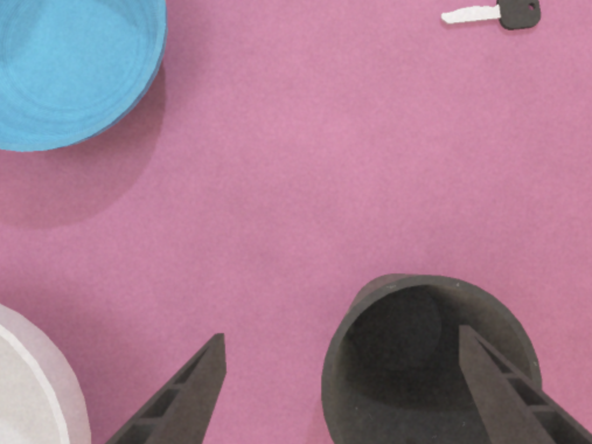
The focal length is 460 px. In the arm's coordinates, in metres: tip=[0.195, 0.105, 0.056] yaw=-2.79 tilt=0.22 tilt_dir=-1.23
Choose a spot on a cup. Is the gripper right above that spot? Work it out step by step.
Cup: at (415, 362)
Going straight down, the gripper lands at: (342, 337)
Gap right in the image ≈ 0.036 m
Gap up in the image ≈ -0.033 m
Image right, in the arm's axes = (cos(yaw), sin(yaw)) = (cos(-2.79), sin(-2.79)) = (-0.939, -0.344)
Image up, in the arm's axes = (-sin(yaw), cos(yaw)) = (0.344, -0.939)
Move = gap right × image right + gap up × image up = 0.036 × (-0.939, -0.344) + (-0.033) × (0.344, -0.939) = (-0.045, 0.019) m
New position = tip + move = (0.195, 0.105) + (-0.045, 0.019) = (0.150, 0.124) m
Length of the move = √((-0.045)² + 0.019²) = 0.049 m
Lined up (within 0.02 m)? 0.049 ≥ 0.02, so no
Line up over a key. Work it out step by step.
Key: at (505, 11)
Going straight down, the gripper lands at: (342, 337)
Gap right in the image ≈ 0.092 m
Gap up in the image ≈ 0.142 m
Image right, in the arm's axes = (cos(yaw), sin(yaw)) = (cos(-2.79), sin(-2.79)) = (-0.939, -0.344)
Image up, in the arm's axes = (-sin(yaw), cos(yaw)) = (0.344, -0.939)
Move = gap right × image right + gap up × image up = 0.092 × (-0.939, -0.344) + 0.142 × (0.344, -0.939) = (-0.038, -0.165) m
New position = tip + move = (0.195, 0.105) + (-0.038, -0.165) = (0.157, -0.060) m
Length of the move = √((-0.038)² + (-0.165)²) = 0.169 m
Lined up to begin with (within 0.02 m)? 0.169 ≥ 0.02, so no
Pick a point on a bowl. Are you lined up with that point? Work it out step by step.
Bowl: at (56, 25)
Going straight down, the gripper lands at: (342, 337)
Gap right in the image ≈ -0.143 m
Gap up in the image ≈ 0.141 m
Image right, in the arm's axes = (cos(yaw), sin(yaw)) = (cos(-2.79), sin(-2.79)) = (-0.939, -0.344)
Image up, in the arm's axes = (-sin(yaw), cos(yaw)) = (0.344, -0.939)
Move = gap right × image right + gap up × image up = -0.143 × (-0.939, -0.344) + 0.141 × (0.344, -0.939) = (0.183, -0.083) m
New position = tip + move = (0.195, 0.105) + (0.183, -0.083) = (0.378, 0.022) m
Length of the move = √(0.183² + (-0.083)²) = 0.201 m
Lined up (within 0.02 m)? 0.201 ≥ 0.02, so no
